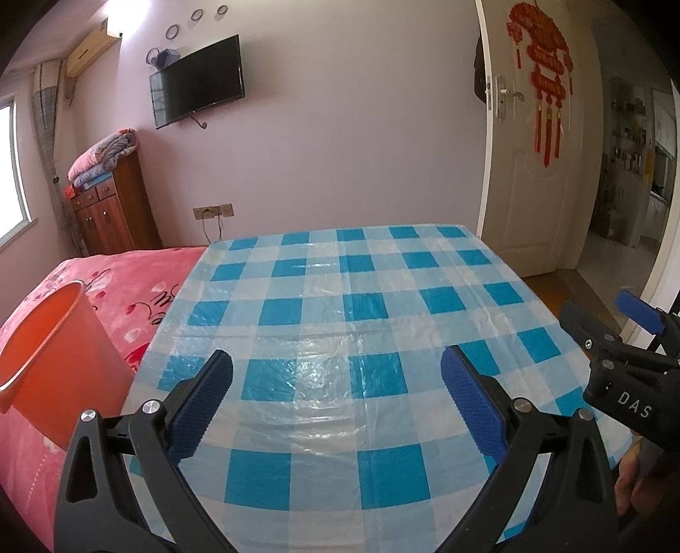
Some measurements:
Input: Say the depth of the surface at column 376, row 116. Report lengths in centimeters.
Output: 122 centimeters
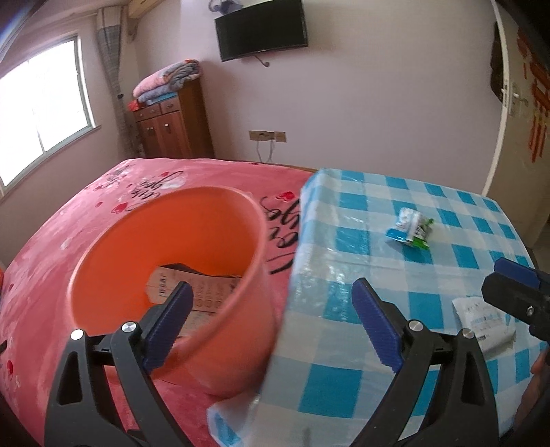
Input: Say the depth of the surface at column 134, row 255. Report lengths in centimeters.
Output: 23 centimeters
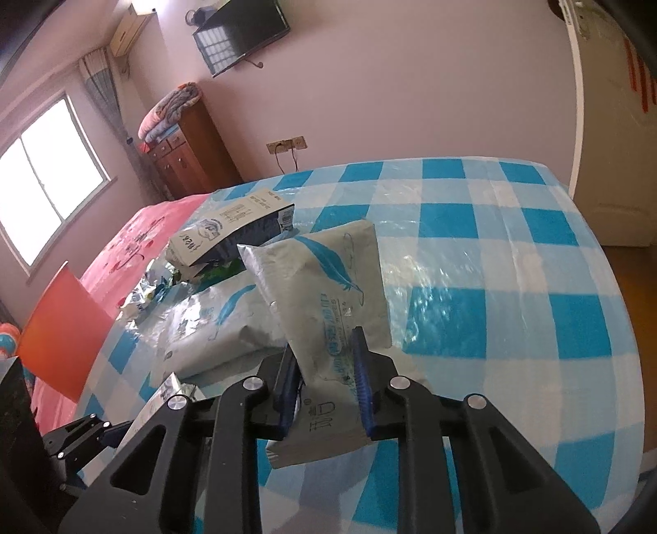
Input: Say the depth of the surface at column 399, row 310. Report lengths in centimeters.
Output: 17 centimeters
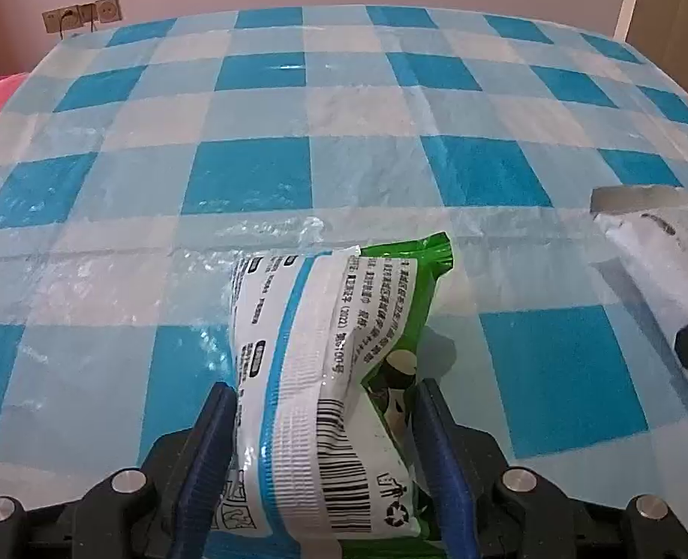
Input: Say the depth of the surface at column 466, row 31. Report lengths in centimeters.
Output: 35 centimeters
